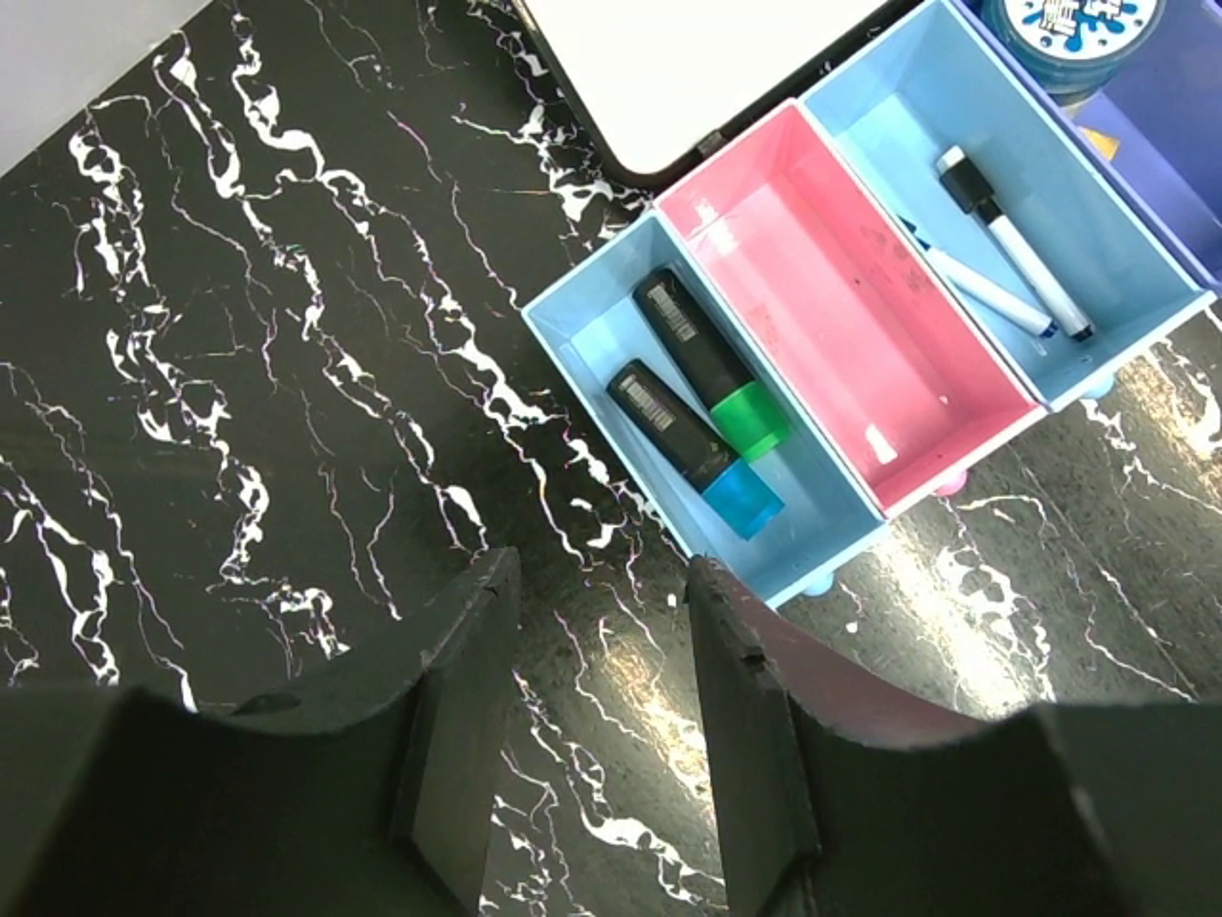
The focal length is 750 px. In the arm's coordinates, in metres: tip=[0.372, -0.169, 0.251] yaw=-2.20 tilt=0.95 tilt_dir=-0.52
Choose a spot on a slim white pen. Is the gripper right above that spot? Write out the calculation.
Slim white pen: at (961, 176)
Going straight down, the gripper lands at: (677, 536)
Offset right in the image ≈ 0.137 m
Offset up in the image ≈ 0.175 m
Image right, in the arm's axes = (cos(yaw), sin(yaw)) = (cos(-2.20), sin(-2.20)) = (-0.589, -0.808)
Image up, in the arm's axes = (-sin(yaw), cos(yaw)) = (0.808, -0.589)
Move = offset right * image right + offset up * image up = 0.137 * (-0.589, -0.808) + 0.175 * (0.808, -0.589) = (0.061, -0.214) m
New position = tip + move = (0.372, -0.169) + (0.061, -0.214) = (0.433, -0.383) m
Distance to move = sqrt(0.061^2 + (-0.214)^2) = 0.223 m
Lined up (within 0.02 m)? 0.223 >= 0.02, so no
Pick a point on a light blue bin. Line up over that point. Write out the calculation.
Light blue bin: at (587, 323)
Going straight down, the gripper lands at: (677, 536)
Offset right in the image ≈ -0.048 m
Offset up in the image ≈ 0.111 m
Image right, in the arm's axes = (cos(yaw), sin(yaw)) = (cos(-2.20), sin(-2.20)) = (-0.589, -0.808)
Image up, in the arm's axes = (-sin(yaw), cos(yaw)) = (0.808, -0.589)
Move = offset right * image right + offset up * image up = -0.048 * (-0.589, -0.808) + 0.111 * (0.808, -0.589) = (0.118, -0.027) m
New position = tip + move = (0.372, -0.169) + (0.118, -0.027) = (0.490, -0.196) m
Distance to move = sqrt(0.118^2 + (-0.027)^2) = 0.121 m
Already lined up (within 0.02 m)? 0.121 >= 0.02, so no
